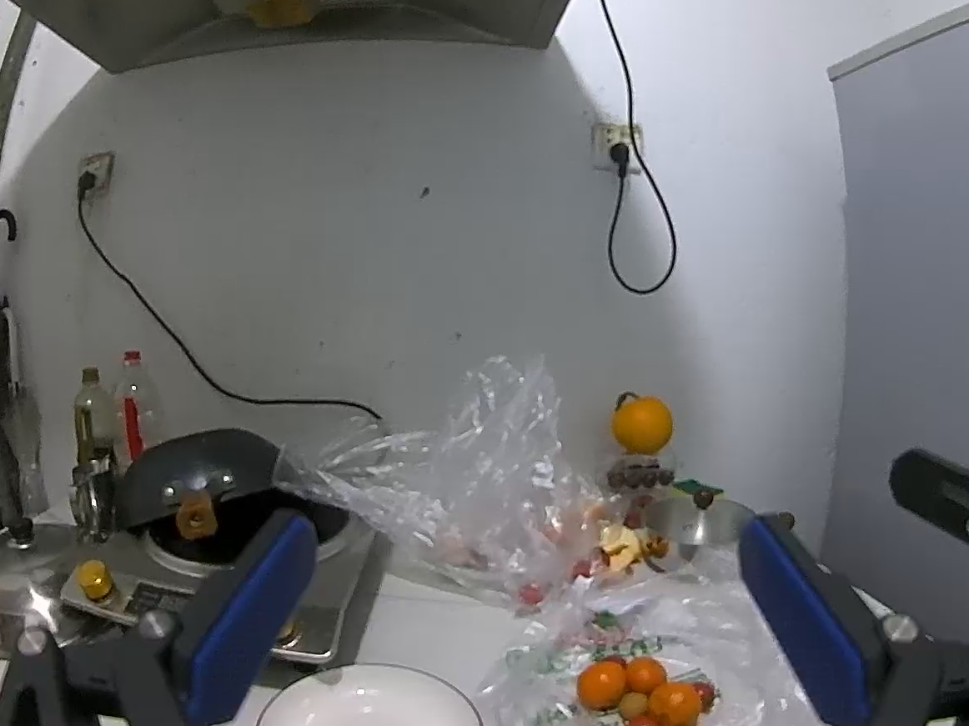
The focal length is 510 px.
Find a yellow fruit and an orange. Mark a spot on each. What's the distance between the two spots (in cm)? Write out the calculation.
Yellow fruit: at (643, 424), depth ≈ 76.5 cm
Orange: at (601, 683), depth ≈ 37.1 cm
Gap in the image plane ≈ 21.9 cm
Depth gap = 76.5 - 37.1 = 39.4 cm
Distance = √(gap in the image plane² + depth gap²) = √(21.9² + 39.4²) = 45.1 cm
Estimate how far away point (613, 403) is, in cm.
89.3
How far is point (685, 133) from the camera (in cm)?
86.4
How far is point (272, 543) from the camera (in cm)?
9.6
